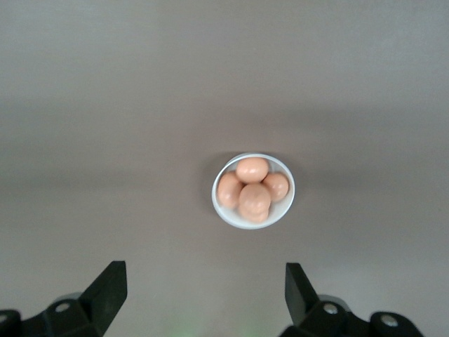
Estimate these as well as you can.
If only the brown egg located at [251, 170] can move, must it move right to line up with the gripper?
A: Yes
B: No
B
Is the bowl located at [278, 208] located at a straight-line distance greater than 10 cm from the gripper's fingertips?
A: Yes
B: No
A
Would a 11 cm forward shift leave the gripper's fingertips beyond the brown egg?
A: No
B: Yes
A
